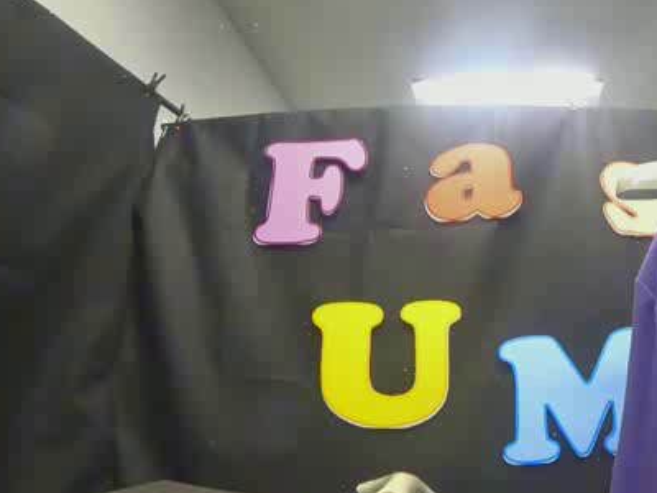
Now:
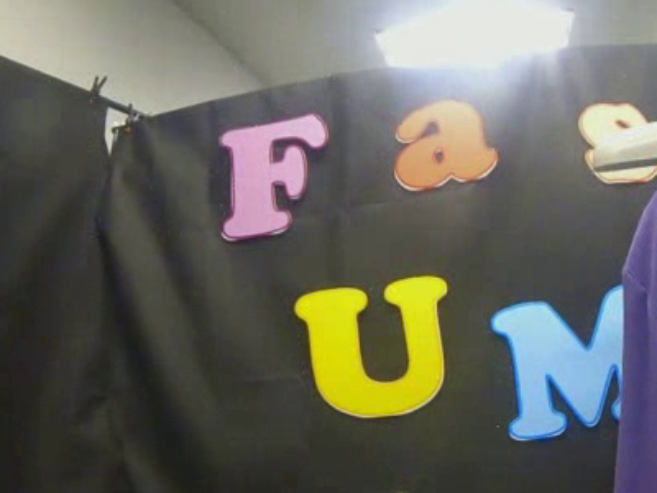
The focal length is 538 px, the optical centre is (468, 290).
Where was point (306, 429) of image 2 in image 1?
[305, 432]
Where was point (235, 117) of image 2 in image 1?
[282, 132]
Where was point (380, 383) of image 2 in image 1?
[384, 396]
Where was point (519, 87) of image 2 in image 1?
[549, 139]
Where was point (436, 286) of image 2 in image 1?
[450, 311]
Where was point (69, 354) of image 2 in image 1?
[85, 324]
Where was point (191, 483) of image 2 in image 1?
[180, 469]
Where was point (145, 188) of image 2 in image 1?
[185, 184]
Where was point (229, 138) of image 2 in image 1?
[273, 150]
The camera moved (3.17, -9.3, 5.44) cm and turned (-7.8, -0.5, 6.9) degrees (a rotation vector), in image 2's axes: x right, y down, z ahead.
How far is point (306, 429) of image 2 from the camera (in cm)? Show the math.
In image 1: (305, 432)
Lens distortion: too large to triangulate
Estimated depth ≈ 99.9 cm
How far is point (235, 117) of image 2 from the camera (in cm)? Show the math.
In image 1: (282, 132)
Lens distortion: too large to triangulate
Estimated depth ≈ 112.7 cm
